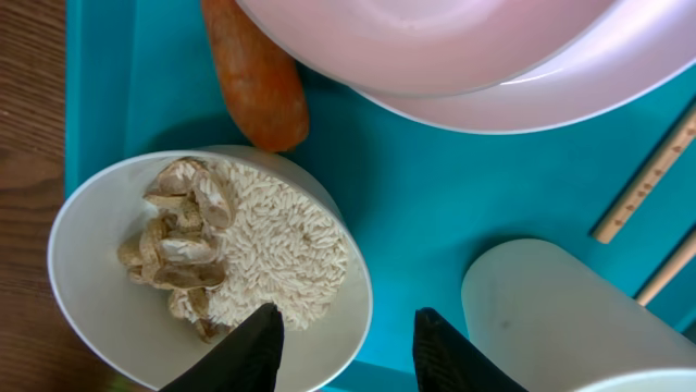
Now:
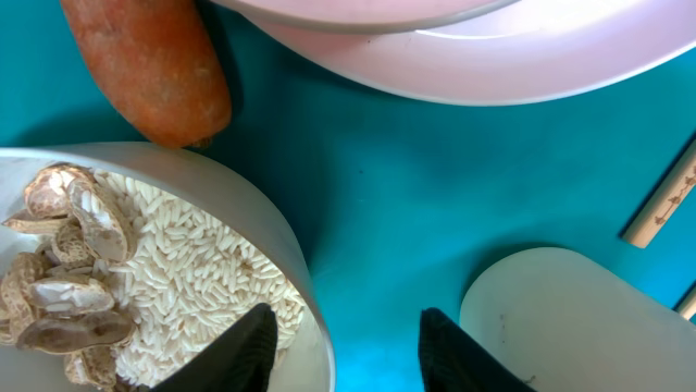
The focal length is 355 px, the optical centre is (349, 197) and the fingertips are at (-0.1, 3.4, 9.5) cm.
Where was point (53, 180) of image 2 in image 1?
[179, 169]
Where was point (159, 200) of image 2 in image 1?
[251, 187]
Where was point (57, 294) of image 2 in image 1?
[175, 249]
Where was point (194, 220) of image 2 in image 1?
[273, 202]
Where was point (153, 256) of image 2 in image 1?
[243, 226]
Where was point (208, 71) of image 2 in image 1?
[300, 104]
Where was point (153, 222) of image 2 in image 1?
[246, 202]
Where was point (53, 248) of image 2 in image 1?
[179, 216]
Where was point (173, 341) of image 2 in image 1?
[249, 290]
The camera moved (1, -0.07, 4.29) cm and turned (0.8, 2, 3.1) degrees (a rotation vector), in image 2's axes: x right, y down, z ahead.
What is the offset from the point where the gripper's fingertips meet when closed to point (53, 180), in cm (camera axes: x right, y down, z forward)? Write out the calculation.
In image 1: (179, 169)
Lens distortion: small
Without the rotation = (179, 169) rotated by (-0.8, -2, -3.1) degrees = (162, 183)
Disparity in x = 162 - 53 = 109 px
Pixels from centre = 162 - 349 = -187 px
Depth = (focal length * move right - pixels from centre * move ahead) / disparity = (355 * 1 - (-187) * 4.29) / 109 = (355 - (-802.23)) / 109 = 1157.23 / 109 = 10.6 cm
Right of the camera ~ -9.0 cm
Down from the camera ~ -0.5 cm
Offset = (right, down, depth) - fingertips = (-9.0, -0.5, 10.6) - (-0.1, 3.4, 9.5) = (-8.9, -3.9, 1.1) cm
Is that point where the fingertips would close? no
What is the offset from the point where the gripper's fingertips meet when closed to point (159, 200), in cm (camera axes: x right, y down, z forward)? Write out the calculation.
In image 1: (251, 187)
Lens distortion: small
Without the rotation = (251, 187) rotated by (-0.8, -2, -3.1) degrees = (237, 198)
Disparity in x = 237 - 159 = 78 px
Pixels from centre = 237 - 349 = -112 px
Depth = (focal length * move right - pixels from centre * move ahead) / disparity = (355 * 1 - (-112) * 4.29) / 78 = (355 - (-480.48)) / 78 = 835.48 / 78 = 10.7 cm
Right of the camera = (x - centre x) * depth / focal length = (159 - 349) * 10.7 / 355 = -5.7 cm
Down from the camera = (y - centre y) * depth / focal length = (200 - 197) * 10.7 / 355 = 0.1 cm
Offset = (right, down, depth) - fingertips = (-5.7, 0.1, 10.7) - (-0.1, 3.4, 9.5) = (-5.6, -3.3, 1.2) cm
Is that point where the fingertips would close? no
